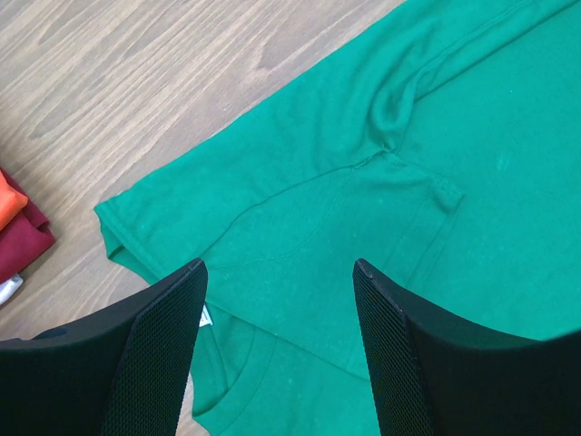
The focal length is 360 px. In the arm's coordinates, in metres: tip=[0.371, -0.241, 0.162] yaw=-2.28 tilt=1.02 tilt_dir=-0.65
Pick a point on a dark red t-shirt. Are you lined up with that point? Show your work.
Dark red t-shirt: at (27, 236)
Where the gripper would land if lowered vertically: (300, 270)
Offset right in the image ≈ -0.220 m
Offset up in the image ≈ 0.026 m
Image right, in the arm's axes = (cos(yaw), sin(yaw)) = (cos(-2.28), sin(-2.28)) = (-0.651, -0.759)
Image up, in the arm's axes = (-sin(yaw), cos(yaw)) = (0.759, -0.651)
Move = offset right * image right + offset up * image up = -0.220 * (-0.651, -0.759) + 0.026 * (0.759, -0.651) = (0.163, 0.150) m
Target = tip + move = (0.371, -0.241) + (0.163, 0.150) = (0.534, -0.091) m
Distance to move = sqrt(0.163^2 + 0.150^2) = 0.222 m
Lined up (within 0.02 m)? 0.222 >= 0.02, so no
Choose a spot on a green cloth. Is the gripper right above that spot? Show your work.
Green cloth: at (418, 154)
Where the gripper would land if lowered vertically: (300, 270)
Offset right in the image ≈ 0.096 m
Offset up in the image ≈ 0.093 m
Image right, in the arm's axes = (cos(yaw), sin(yaw)) = (cos(-2.28), sin(-2.28)) = (-0.651, -0.759)
Image up, in the arm's axes = (-sin(yaw), cos(yaw)) = (0.759, -0.651)
Move = offset right * image right + offset up * image up = 0.096 * (-0.651, -0.759) + 0.093 * (0.759, -0.651) = (0.008, -0.133) m
Target = tip + move = (0.371, -0.241) + (0.008, -0.133) = (0.379, -0.374) m
Distance to move = sqrt(0.008^2 + (-0.133)^2) = 0.133 m
Lined up (within 0.02 m)? 0.133 >= 0.02, so no
